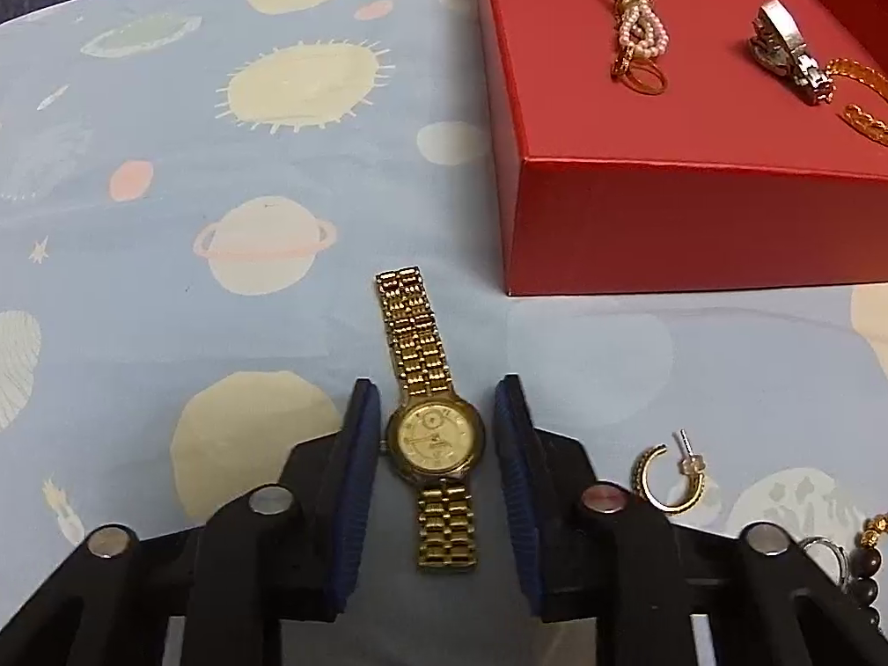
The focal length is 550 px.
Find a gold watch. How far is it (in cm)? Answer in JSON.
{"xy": [436, 428], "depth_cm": 11.7}
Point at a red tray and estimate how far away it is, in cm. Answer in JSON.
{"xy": [719, 182], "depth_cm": 10.7}
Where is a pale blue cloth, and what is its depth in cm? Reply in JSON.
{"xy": [88, 309], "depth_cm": 14.3}
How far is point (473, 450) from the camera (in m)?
0.11
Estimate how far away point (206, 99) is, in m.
0.20
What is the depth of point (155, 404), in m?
0.12
